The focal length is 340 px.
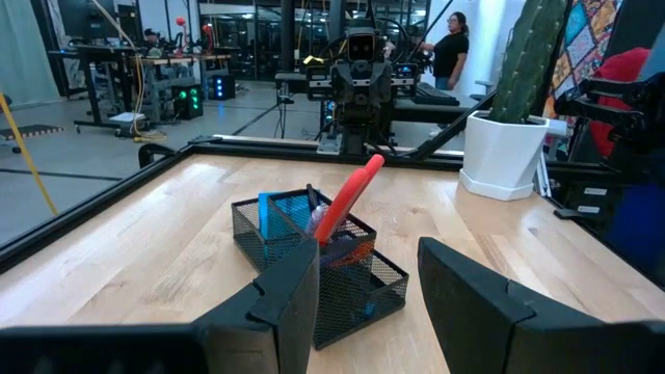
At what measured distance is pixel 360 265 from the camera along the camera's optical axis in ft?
0.91

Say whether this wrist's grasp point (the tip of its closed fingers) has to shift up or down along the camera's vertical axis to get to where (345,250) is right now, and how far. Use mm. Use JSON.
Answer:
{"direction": "down", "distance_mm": 28}

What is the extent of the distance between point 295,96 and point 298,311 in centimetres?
123.9

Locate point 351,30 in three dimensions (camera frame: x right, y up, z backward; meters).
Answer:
(0.027, 0.266, -0.558)

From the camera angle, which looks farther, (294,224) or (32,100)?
(32,100)

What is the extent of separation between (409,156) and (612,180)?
441 millimetres

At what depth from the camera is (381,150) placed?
0.76 metres

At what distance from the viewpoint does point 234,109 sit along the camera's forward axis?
17.521 feet

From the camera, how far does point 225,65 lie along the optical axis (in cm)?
510.0

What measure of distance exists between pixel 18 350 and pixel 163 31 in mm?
5552

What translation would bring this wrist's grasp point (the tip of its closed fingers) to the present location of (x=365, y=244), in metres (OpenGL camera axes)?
(0.014, -0.024, -0.161)

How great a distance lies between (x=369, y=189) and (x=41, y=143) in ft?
13.79

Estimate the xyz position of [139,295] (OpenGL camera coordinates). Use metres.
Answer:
(-0.193, -0.103, -0.329)

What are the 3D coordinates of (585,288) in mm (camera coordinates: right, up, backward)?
(283, -111, -377)

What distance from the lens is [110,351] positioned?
0.04m

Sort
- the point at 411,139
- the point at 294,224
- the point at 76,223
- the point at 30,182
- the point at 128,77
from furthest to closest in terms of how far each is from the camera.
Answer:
the point at 128,77 → the point at 30,182 → the point at 411,139 → the point at 76,223 → the point at 294,224

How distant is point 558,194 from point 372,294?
66.2cm

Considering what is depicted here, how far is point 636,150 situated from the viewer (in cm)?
70.8

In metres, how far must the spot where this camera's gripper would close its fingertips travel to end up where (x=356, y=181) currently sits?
0.12

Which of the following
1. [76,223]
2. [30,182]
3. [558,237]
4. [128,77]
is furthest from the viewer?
[128,77]

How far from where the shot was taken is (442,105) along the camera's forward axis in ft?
3.93

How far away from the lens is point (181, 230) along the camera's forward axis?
449 mm

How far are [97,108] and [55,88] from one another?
1580 mm

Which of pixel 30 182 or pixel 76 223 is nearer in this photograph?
pixel 76 223

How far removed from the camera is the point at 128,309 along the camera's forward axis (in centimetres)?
31.0

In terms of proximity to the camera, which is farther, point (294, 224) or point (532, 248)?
point (532, 248)

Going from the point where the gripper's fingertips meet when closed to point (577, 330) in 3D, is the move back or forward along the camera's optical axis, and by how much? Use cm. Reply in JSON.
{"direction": "back", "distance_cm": 6.5}
